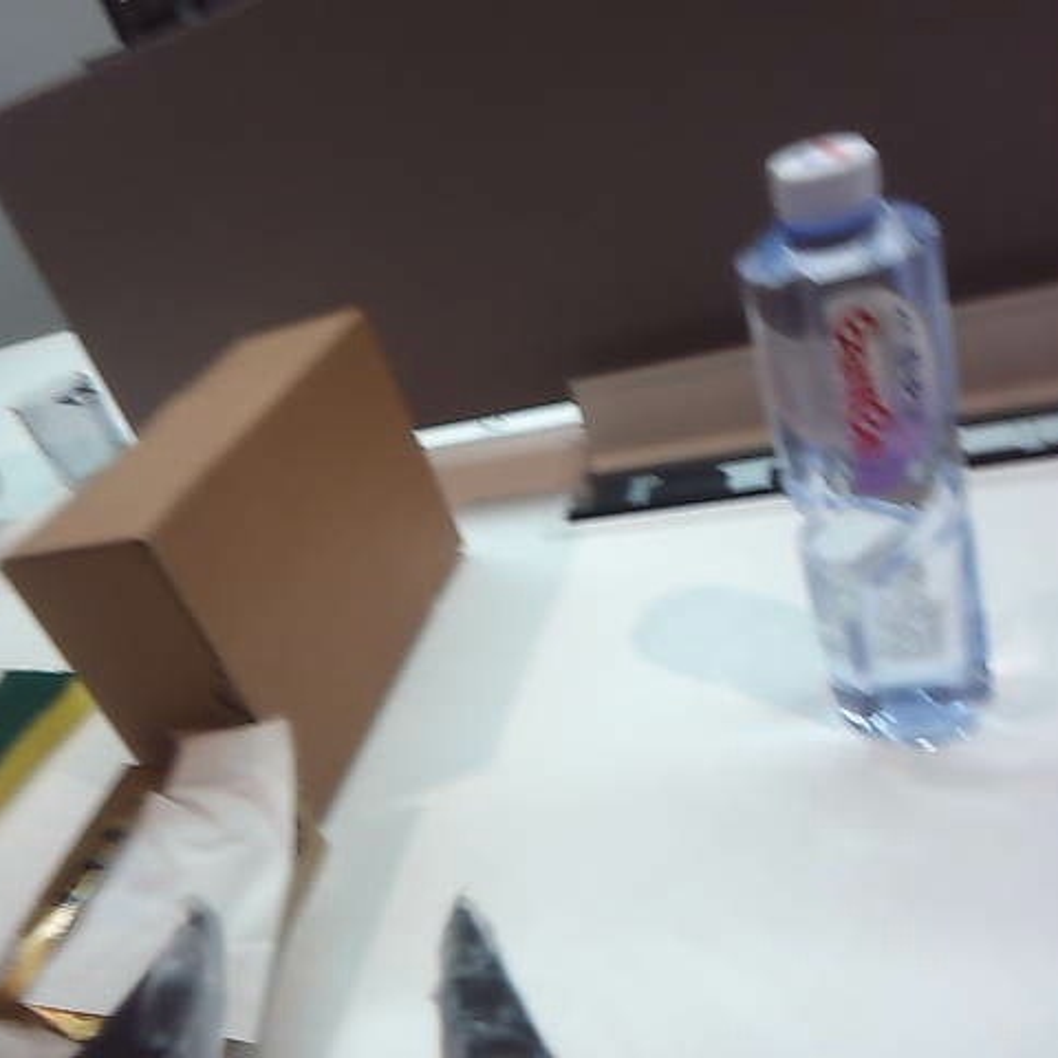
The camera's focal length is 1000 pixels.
To drag the box at pixel <252, 567> away from the centre of the photo, which way should it be pulled, left or right?
A: left B: right
A
Pushing it away from the image centre, which direction does the box at pixel <252, 567> go: left or right?
A: right B: left
B
